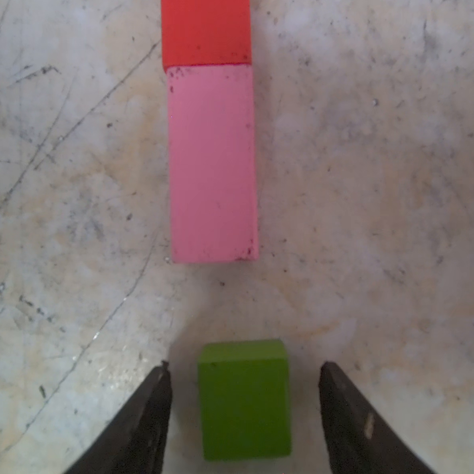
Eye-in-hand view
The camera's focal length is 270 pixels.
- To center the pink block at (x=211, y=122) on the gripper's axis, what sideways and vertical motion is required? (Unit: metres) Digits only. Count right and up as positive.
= -0.010, 0.079
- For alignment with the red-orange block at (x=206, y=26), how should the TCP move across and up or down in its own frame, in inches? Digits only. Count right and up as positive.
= -0.5, 4.2
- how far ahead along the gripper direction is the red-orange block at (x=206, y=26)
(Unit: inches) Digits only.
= 1.8
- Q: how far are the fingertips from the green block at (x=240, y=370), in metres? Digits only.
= 0.013
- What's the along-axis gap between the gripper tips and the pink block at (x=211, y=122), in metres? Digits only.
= 0.032
